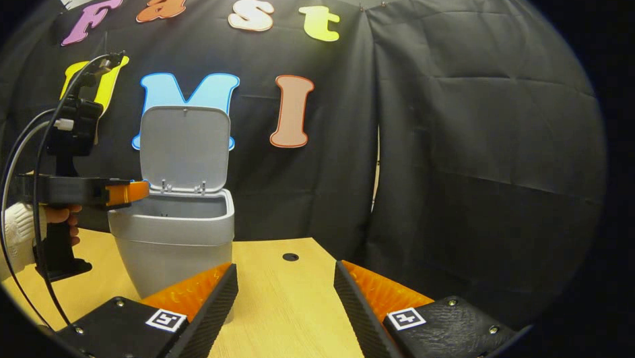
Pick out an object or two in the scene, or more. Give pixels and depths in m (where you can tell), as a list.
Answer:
- black cloth wall (479, 127)
- wooden table (290, 336): 0.307 m
- bin (169, 242): 0.218 m

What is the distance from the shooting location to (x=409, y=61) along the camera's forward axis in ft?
2.155

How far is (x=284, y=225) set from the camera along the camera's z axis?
811 millimetres

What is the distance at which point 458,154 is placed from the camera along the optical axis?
0.573 meters

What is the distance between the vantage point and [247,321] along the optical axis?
0.328m

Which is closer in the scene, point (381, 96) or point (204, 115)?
point (204, 115)

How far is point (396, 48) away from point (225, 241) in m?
0.943

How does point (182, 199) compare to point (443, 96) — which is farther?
point (443, 96)

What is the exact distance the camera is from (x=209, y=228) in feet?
0.791

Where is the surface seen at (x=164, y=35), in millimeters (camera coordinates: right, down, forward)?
(-514, -587, 441)

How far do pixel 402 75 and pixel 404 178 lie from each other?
0.437m

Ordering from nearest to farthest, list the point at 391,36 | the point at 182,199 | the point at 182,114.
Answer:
the point at 182,114 < the point at 182,199 < the point at 391,36

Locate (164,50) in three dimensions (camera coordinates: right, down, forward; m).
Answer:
(-0.499, -0.503, 0.460)

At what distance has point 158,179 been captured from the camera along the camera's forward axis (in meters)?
0.354

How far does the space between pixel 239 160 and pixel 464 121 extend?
2.502ft

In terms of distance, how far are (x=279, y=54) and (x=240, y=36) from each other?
16.7cm

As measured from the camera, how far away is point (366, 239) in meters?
0.828

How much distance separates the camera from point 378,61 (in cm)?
74.8
